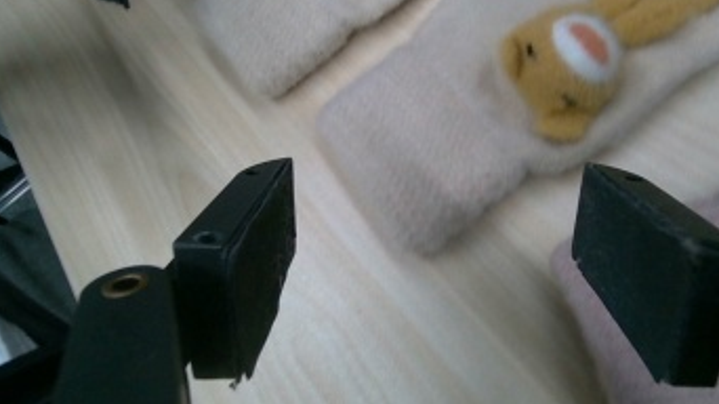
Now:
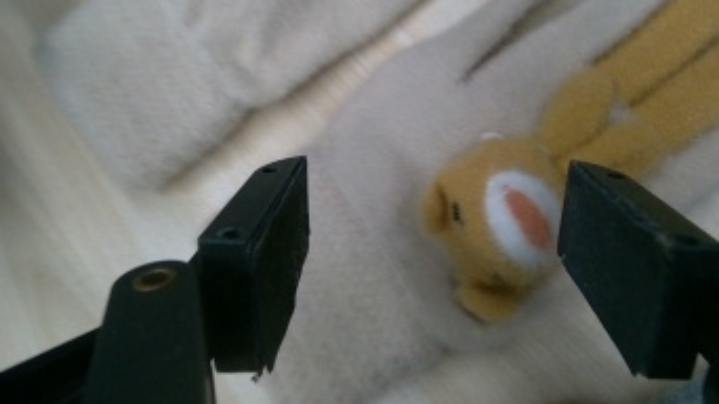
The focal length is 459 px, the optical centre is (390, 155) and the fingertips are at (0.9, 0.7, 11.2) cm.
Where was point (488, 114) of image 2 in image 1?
out of view
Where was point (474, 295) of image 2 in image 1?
[549, 122]
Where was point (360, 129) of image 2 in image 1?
[444, 26]
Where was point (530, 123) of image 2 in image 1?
out of view
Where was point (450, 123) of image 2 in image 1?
[517, 6]
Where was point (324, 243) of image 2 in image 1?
[422, 102]
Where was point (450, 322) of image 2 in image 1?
[531, 149]
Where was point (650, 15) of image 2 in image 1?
out of view
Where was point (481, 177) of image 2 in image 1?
[548, 23]
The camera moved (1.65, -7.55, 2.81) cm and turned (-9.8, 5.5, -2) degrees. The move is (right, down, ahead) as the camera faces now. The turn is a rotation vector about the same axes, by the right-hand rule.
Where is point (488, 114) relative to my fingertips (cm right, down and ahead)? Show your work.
In image 1: out of view, so can't triangulate
Depth ≈ 14.3 cm
Right of the camera = (x - centre x) · depth / focal length = (488 - 390) · 14.3 / 459 = 3.1 cm
Down from the camera = (y - centre y) · depth / focal length = (114 - 155) · 14.3 / 459 = -1.3 cm
From the fingertips = (right, down, depth) - fingertips = (3.1, -1.3, 14.3) - (0.9, 0.7, 11.2) = (2.2, -2.0, 3.1) cm
Between the fingers? no
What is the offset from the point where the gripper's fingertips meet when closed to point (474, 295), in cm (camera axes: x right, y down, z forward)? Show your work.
In image 1: (549, 122)
Lens distortion: small
Corrected for the turn = (549, 122) rotated by (9.8, -5.5, 2) degrees = (507, 48)
Disparity in y = 48 - 295 = -247 px
Pixels from centre = 48 - 155 = -107 px
Depth = (focal length · move down - pixels from centre · move ahead) / disparity = (459 · (-7.55) - (-107) · 2.81) / (-247) = (-3465.45 - (-300.67)) / (-247) = -3164.78 / (-247) = 12.8 cm
Right of the camera = (x - centre x) · depth / focal length = (474 - 390) · 12.8 / 459 = 2.3 cm
Down from the camera = (y - centre y) · depth / focal length = (295 - 155) · 12.8 / 459 = 3.9 cm
From the fingertips = (right, down, depth) - fingertips = (2.3, 3.9, 12.8) - (0.9, 0.7, 11.2) = (1.4, 3.2, 1.6) cm
Between the fingers? no
